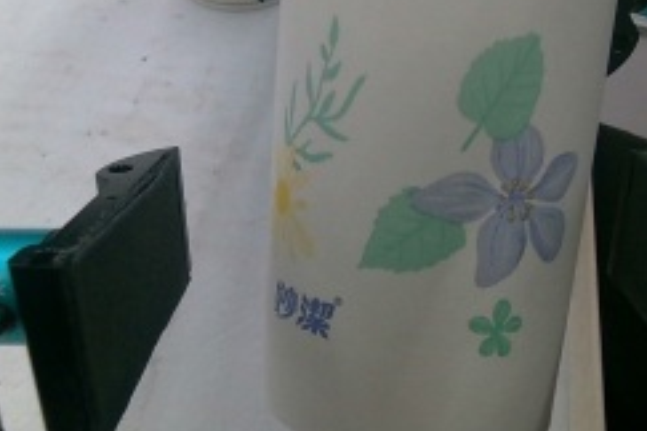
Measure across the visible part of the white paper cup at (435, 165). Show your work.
Physical size ≈ 4.7 cm
Edges: (274, 163), (589, 168)
Size in pixels = √((589 − 274)² + (168 − 163)²) = 315 px
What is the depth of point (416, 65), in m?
0.069
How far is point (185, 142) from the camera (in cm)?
25.3
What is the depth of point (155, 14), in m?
0.297
